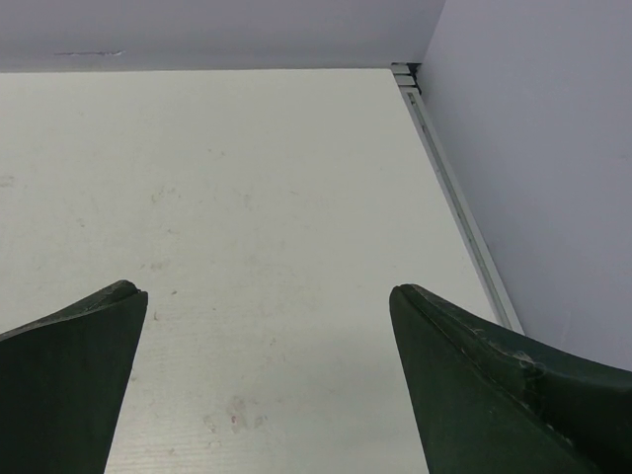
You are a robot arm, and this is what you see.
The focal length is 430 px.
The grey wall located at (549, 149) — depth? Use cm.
approx. 43.5 cm
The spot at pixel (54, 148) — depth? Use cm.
approx. 48.7 cm
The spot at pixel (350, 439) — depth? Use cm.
approx. 35.3 cm
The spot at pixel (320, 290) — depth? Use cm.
approx. 42.9 cm
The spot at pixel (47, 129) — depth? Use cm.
approx. 50.4 cm
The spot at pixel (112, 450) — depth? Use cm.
approx. 32.0 cm
